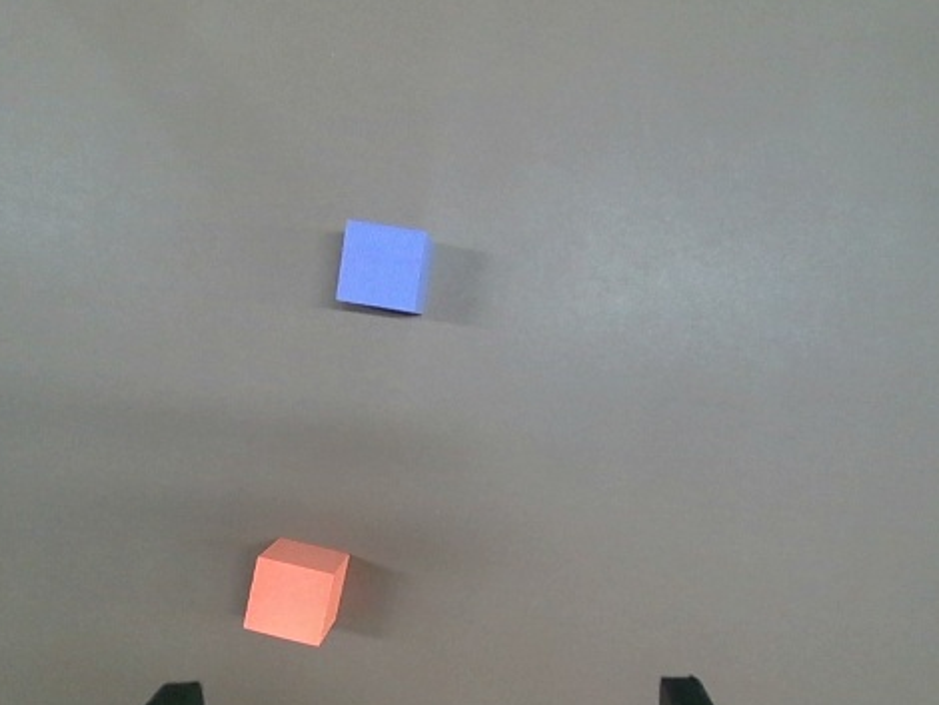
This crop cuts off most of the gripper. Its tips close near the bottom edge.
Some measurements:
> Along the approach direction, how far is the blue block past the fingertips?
0.422 meters.
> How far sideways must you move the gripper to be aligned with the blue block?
From here, 0.059 meters left.
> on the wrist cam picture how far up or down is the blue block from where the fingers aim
0.113 meters up relative to the gripper axis.
